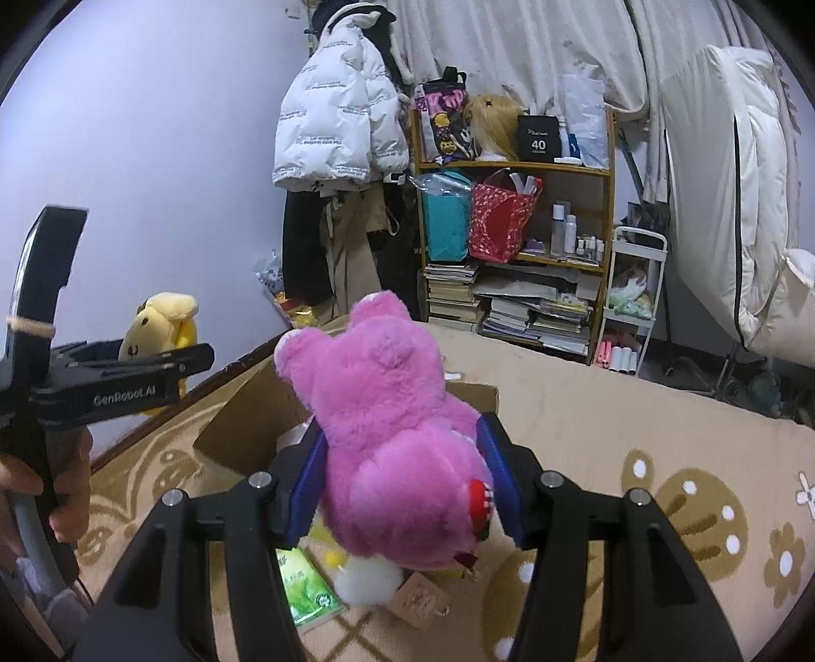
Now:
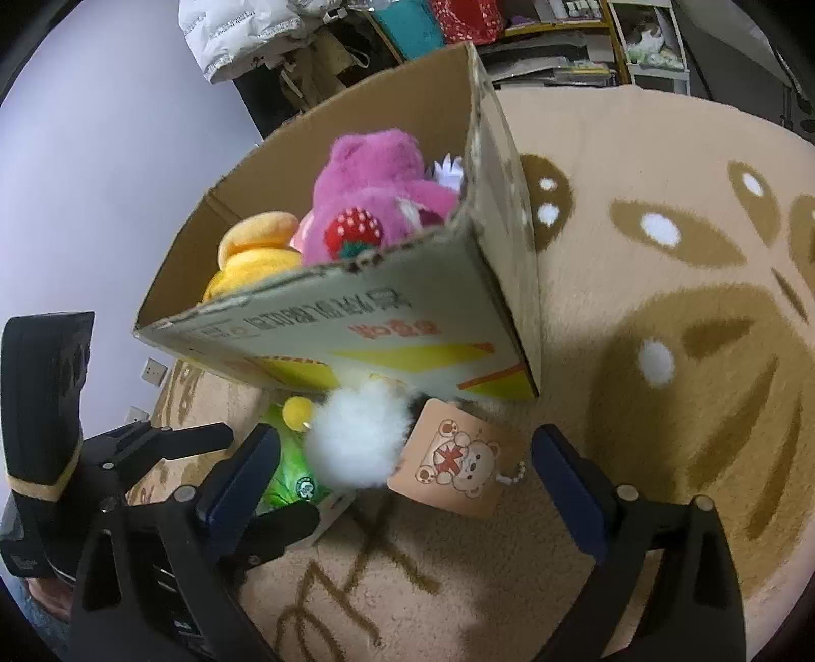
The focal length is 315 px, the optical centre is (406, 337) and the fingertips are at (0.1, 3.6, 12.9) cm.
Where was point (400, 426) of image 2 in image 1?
[398, 581]
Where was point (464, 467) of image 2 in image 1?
[422, 604]
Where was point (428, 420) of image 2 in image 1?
[412, 581]
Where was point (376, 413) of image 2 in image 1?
[389, 573]
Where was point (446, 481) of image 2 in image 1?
[413, 608]
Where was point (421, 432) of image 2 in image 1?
[407, 585]
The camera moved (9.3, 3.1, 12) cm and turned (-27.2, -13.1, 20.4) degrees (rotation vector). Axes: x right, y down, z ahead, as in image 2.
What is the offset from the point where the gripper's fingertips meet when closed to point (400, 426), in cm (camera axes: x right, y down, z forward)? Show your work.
In image 1: (398, 581)
Lens distortion: too large to triangulate
Depth ≈ 11.6 cm
Right of the camera = (x - centre x) × depth / focal length = (400 - 406) × 11.6 / 315 = -0.2 cm
Down from the camera = (y - centre y) × depth / focal length = (426 - 337) × 11.6 / 315 = 3.3 cm
Offset = (right, down, depth) - fingertips = (-0.2, 3.3, 11.6) - (0.1, 3.6, 12.9) = (-0.3, -0.3, -1.3) cm
Between the fingers? yes
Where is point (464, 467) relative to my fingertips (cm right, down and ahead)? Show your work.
In image 1: (422, 604)
Lens distortion: too large to triangulate
Depth ≈ 11.7 cm
Right of the camera ≈ 2.3 cm
Down from the camera ≈ 5.2 cm
Offset = (right, down, depth) - fingertips = (2.3, 5.2, 11.7) - (0.1, 3.6, 12.9) = (2.2, 1.6, -1.2) cm
Between the fingers? maybe
